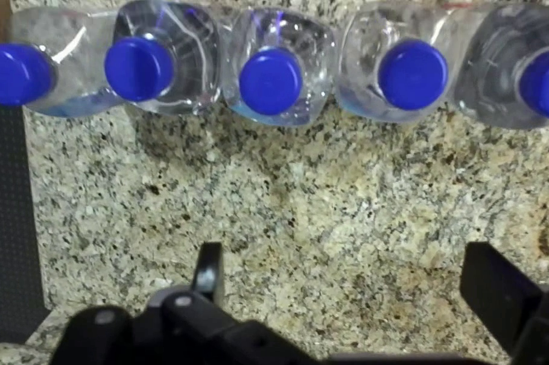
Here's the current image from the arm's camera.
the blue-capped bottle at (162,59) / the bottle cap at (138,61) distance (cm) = 1
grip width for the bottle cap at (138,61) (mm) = 33
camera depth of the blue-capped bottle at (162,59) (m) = 0.21
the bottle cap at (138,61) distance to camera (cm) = 21
